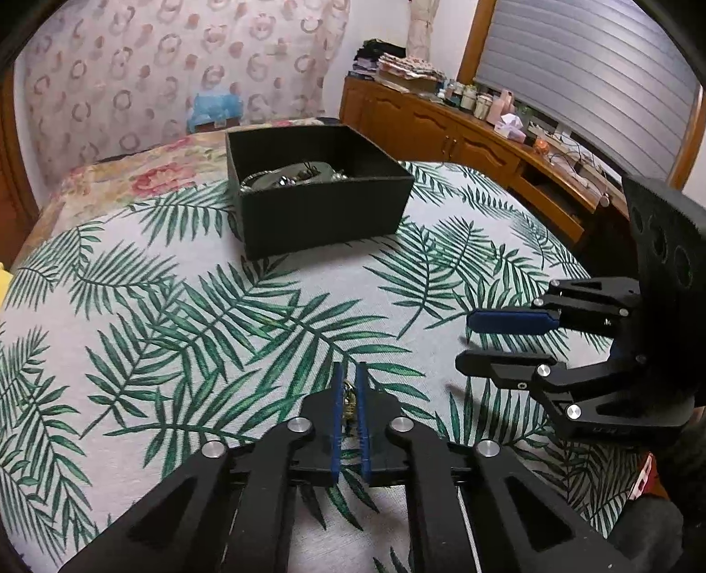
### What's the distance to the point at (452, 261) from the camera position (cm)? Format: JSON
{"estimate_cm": 22.8}

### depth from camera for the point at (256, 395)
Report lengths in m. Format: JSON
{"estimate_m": 0.128}

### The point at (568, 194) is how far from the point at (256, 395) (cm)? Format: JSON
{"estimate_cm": 135.1}

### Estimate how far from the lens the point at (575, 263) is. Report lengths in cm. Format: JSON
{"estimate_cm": 29.2}

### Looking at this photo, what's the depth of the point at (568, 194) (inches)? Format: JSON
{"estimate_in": 35.5}

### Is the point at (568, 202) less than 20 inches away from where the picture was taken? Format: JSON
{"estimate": false}

